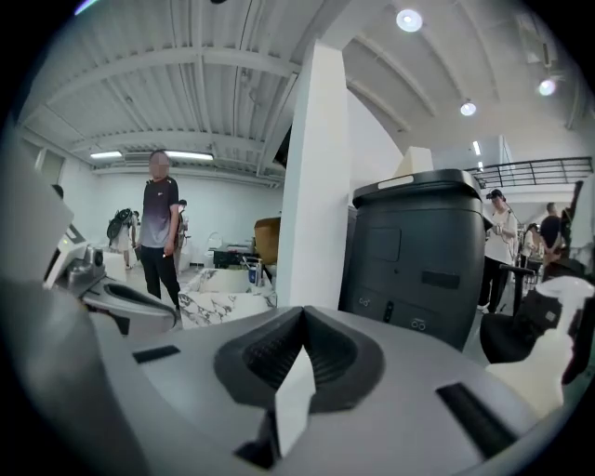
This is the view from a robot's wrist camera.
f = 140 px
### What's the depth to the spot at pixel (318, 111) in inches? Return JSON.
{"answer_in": 20.4}

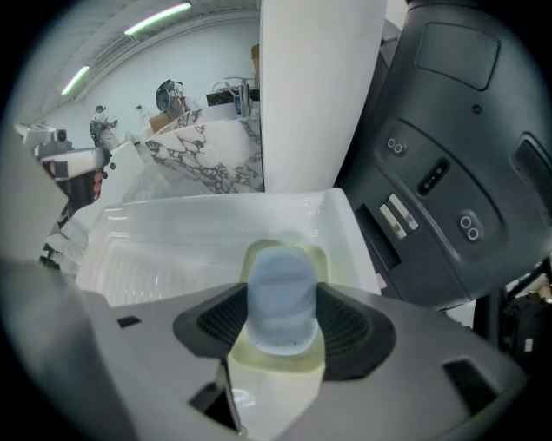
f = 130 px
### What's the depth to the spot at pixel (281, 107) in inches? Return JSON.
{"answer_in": 8.7}

